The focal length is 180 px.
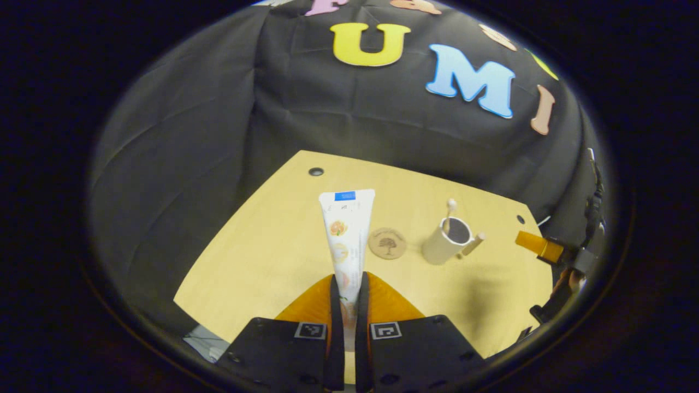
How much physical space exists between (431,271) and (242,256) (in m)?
0.457

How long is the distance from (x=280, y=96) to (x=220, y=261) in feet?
2.780

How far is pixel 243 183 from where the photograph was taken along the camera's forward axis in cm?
93.1

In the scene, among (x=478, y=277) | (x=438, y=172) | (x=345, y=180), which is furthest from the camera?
(x=438, y=172)

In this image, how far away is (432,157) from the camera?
707 mm

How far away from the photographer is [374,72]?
1.761 feet

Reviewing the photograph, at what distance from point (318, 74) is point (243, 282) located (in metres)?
0.903

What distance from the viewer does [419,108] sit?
0.590 metres

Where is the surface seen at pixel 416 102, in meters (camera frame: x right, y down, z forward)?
(0.279, -0.456, 0.580)

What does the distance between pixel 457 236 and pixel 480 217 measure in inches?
11.19

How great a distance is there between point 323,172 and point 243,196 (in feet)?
2.159

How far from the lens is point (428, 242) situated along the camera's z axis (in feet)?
1.220

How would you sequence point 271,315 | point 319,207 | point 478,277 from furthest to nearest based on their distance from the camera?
point 319,207
point 478,277
point 271,315

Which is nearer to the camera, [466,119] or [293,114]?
[466,119]

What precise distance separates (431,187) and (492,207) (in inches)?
12.56

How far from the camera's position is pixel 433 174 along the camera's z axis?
29.68 inches

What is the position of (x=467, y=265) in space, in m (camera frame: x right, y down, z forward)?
(0.309, 0.193, 0.348)

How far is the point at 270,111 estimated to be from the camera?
29.50 inches

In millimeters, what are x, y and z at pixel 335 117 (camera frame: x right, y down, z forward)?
(-61, -430, 715)

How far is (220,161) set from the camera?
70.4 centimetres

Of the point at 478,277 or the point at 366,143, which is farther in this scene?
the point at 366,143

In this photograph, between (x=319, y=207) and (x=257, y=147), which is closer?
(x=319, y=207)

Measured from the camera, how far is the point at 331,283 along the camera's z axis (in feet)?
0.395
